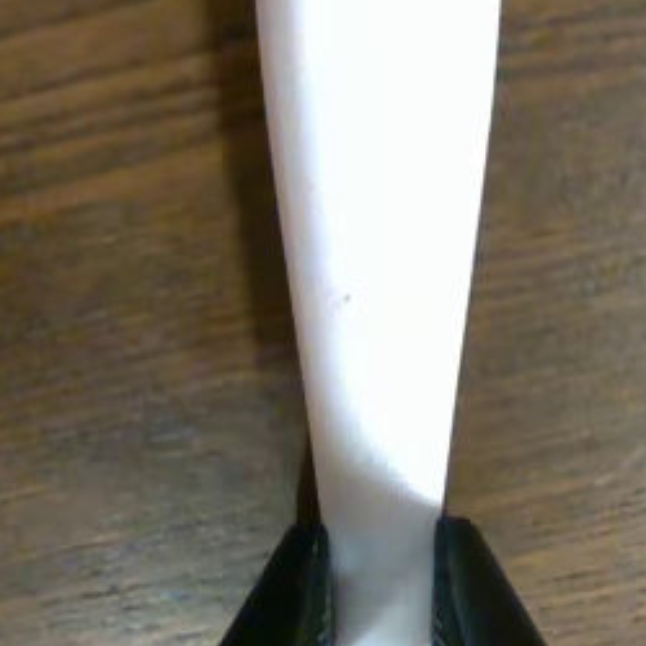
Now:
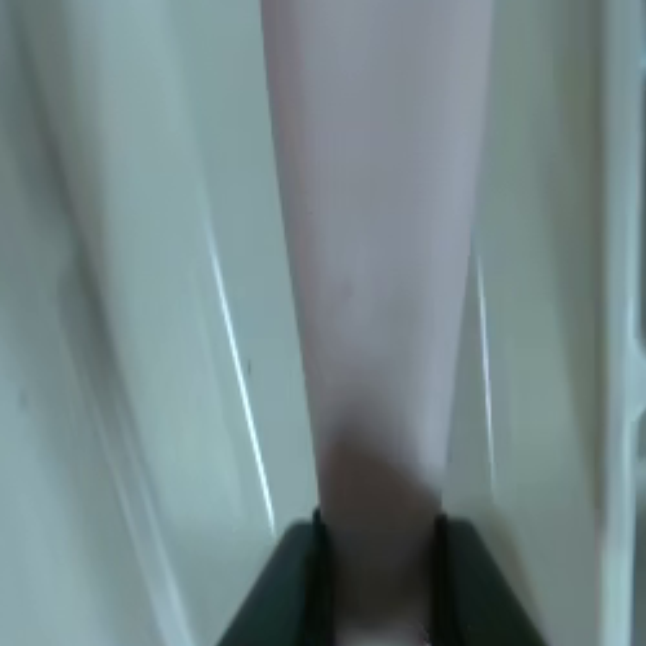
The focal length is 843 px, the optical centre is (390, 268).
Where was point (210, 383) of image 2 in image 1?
out of view
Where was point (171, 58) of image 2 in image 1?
out of view
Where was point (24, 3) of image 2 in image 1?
out of view
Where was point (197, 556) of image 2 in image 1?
out of view
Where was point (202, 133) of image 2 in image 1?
out of view
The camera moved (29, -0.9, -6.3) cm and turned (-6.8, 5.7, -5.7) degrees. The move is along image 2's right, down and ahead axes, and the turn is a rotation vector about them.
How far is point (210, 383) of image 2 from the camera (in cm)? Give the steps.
In image 1: out of view, so can't triangulate
Depth by eye: about 18.6 cm
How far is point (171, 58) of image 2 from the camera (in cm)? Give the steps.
In image 1: out of view, so can't triangulate
Depth by eye: about 15.7 cm
